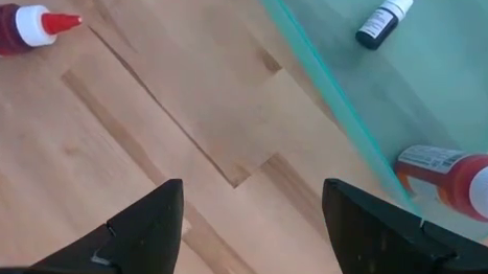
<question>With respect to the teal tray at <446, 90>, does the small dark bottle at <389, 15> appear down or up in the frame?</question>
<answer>up</answer>
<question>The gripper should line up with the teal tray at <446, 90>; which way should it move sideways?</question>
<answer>right</answer>
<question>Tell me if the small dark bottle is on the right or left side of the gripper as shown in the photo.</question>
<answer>right</answer>
